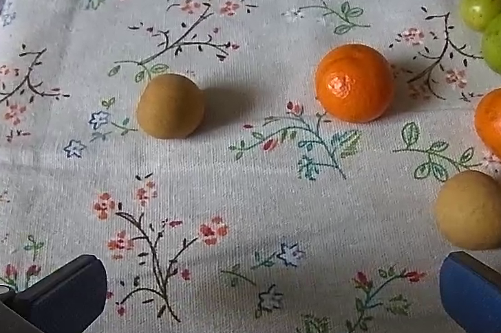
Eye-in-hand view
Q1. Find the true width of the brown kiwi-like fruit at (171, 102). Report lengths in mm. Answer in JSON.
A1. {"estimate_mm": 27}

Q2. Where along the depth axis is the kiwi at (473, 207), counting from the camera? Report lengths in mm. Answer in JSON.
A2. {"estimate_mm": 166}

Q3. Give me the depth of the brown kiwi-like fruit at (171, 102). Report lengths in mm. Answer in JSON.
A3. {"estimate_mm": 197}

